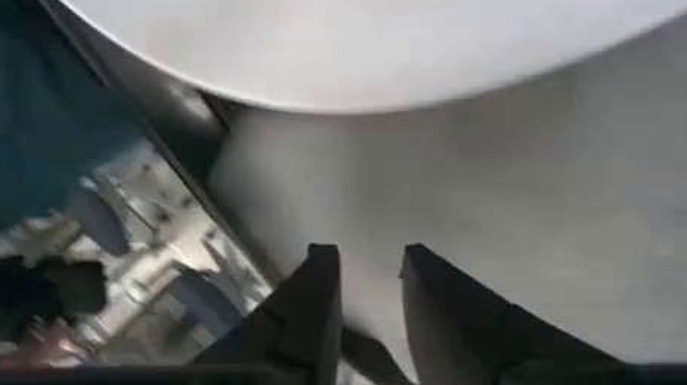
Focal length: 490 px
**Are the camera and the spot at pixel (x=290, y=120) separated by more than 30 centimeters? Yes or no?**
No.

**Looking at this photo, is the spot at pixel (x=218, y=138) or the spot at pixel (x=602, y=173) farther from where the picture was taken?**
The spot at pixel (x=218, y=138).

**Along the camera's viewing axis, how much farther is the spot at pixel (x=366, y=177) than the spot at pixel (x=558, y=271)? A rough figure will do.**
Approximately 3 centimeters.

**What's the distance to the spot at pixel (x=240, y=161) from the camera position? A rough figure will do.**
Approximately 19 centimeters.

